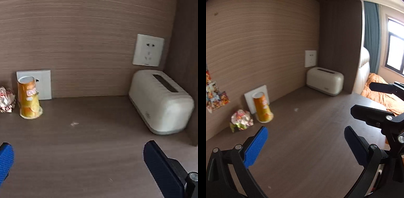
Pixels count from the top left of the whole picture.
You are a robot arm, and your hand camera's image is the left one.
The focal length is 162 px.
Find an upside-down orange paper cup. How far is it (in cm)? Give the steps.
Location: (29, 98)
Endpoints: (26, 76), (31, 119)
Span in the image = sqrt((31 - 26)^2 + (119 - 76)^2) = 43 px
Real span ≈ 9.5 cm
Distance = focal length * real span / span in the image = 162 * 9.5 / 43 = 35.8 cm
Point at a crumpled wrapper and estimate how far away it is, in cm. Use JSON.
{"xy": [0, 99], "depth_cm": 34.2}
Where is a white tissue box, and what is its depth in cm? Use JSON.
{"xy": [162, 101], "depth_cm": 28.2}
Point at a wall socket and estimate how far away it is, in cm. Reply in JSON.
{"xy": [148, 49], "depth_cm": 37.0}
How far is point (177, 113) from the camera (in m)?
0.275
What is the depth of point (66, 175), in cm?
23.4
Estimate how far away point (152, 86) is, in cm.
32.2
